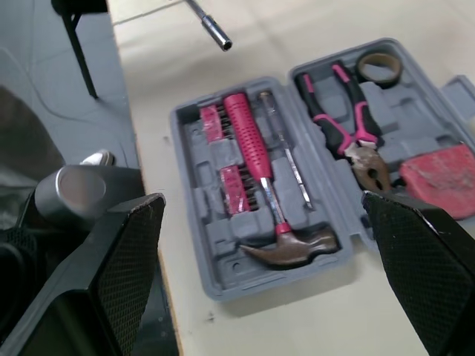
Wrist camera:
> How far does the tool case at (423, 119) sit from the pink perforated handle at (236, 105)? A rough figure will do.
Straight line: 18cm.
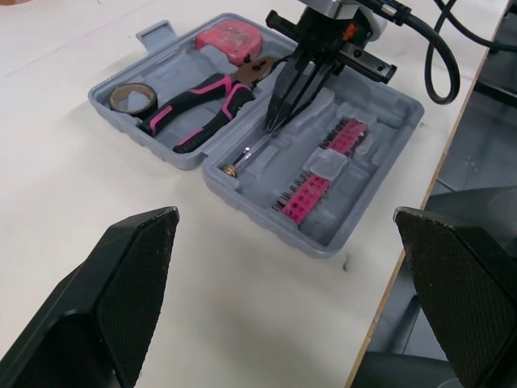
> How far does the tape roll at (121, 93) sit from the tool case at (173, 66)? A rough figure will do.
Straight line: 6cm.
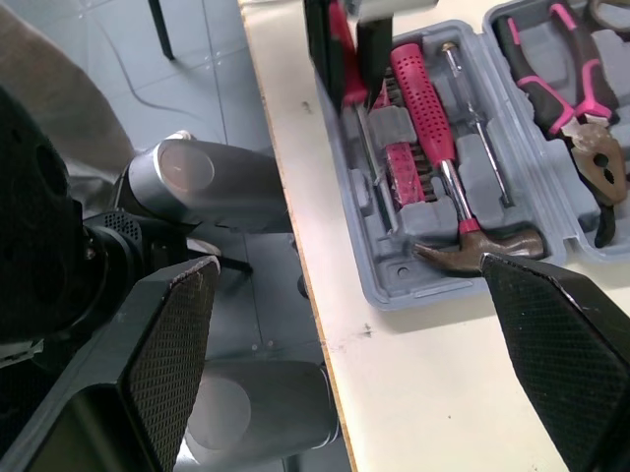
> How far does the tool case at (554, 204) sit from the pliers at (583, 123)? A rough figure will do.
Straight line: 7cm.
